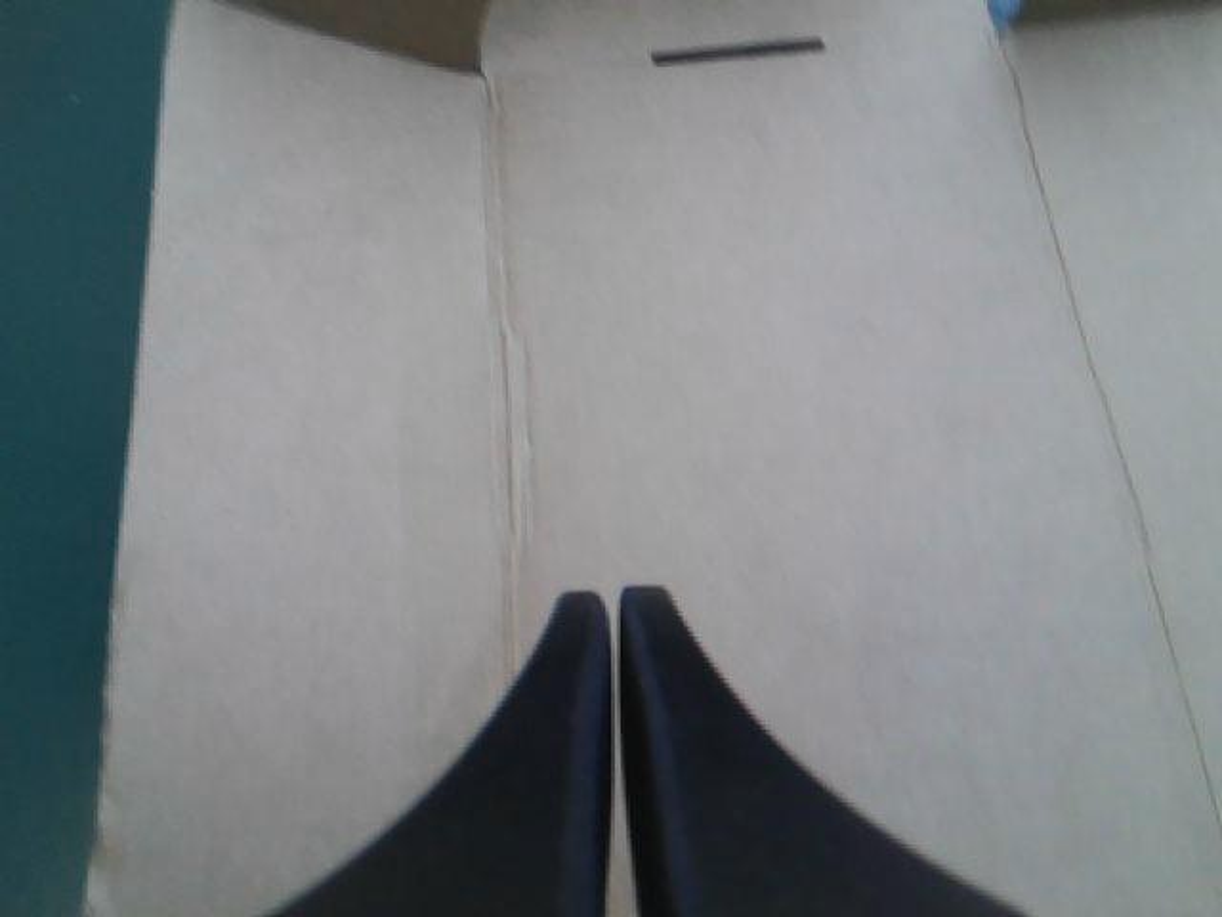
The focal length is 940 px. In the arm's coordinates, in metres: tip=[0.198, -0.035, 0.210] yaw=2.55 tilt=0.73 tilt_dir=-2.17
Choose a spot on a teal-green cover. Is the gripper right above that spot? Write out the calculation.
Teal-green cover: pixel (79, 58)
Spot straight below the gripper: (614, 722)
Gap right in the image: about -0.174 m
Gap up in the image: about 0.222 m
Image right, in the arm's axes = (cos(yaw), sin(yaw)) = (cos(2.55), sin(2.55)) = (-0.830, 0.558)
Image up, in the arm's axes = (-sin(yaw), cos(yaw)) = (-0.558, -0.830)
Move = gap right * image right + gap up * image up = -0.174 * (-0.830, 0.558) + 0.222 * (-0.558, -0.830) = (0.021, -0.281) m
Goal = tip + move = (0.198, -0.035) + (0.021, -0.281) = (0.219, -0.316) m
Distance to move = sqrt(0.021^2 + (-0.281)^2) = 0.282 m
Lined up (within 0.02 m)? 0.282 >= 0.02, so no
